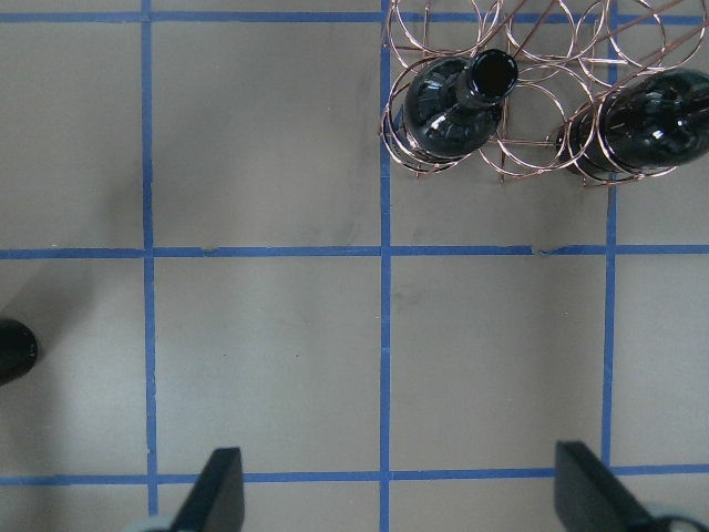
Prompt: Using depth, how far is the spot at pixel (352, 490) from the spot at pixel (541, 244)? (in cm) A rough figure will do. Spell it out.
Response: Thirty-three centimetres.

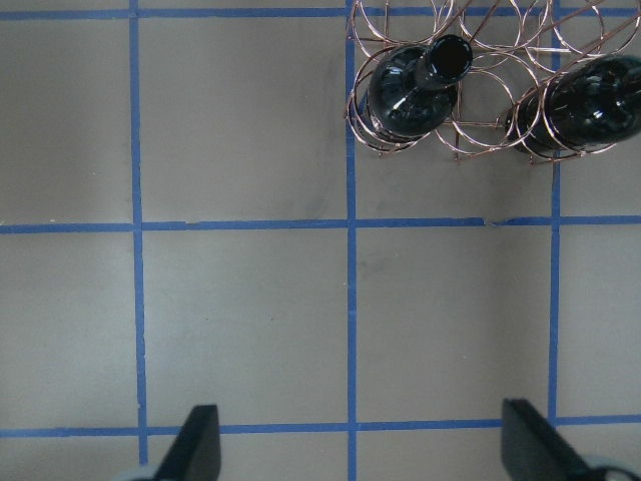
Prompt: Using depth, how far is the spot at pixel (491, 414) from the spot at pixel (482, 208)? (in cm) A rough figure will do. Spell it out.
Response: Twenty-four centimetres.

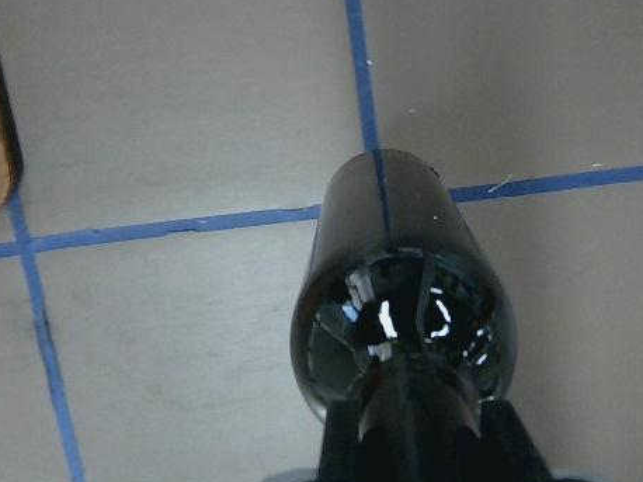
Prompt: Using depth, how far is the spot at pixel (94, 13) from the spot at pixel (472, 30)? (in cm) A rough figure will do. Spell it out.
Response: Twenty-four centimetres.

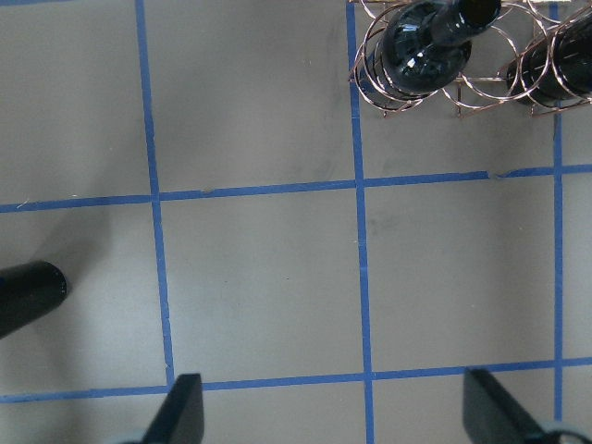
Prompt: Using depth, how far is the spot at pixel (443, 172) from the spot at pixel (19, 353)? (in cm) A rough figure will do. Spell it out.
Response: Fifty-six centimetres.

